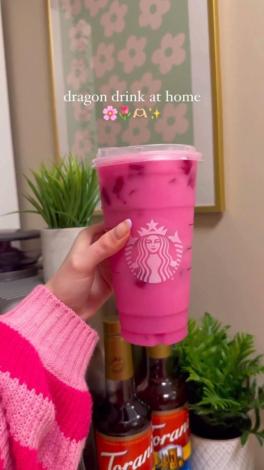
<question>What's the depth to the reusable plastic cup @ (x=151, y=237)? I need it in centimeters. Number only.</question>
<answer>44.4</answer>
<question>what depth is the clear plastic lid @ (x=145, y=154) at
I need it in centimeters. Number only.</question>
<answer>43.9</answer>
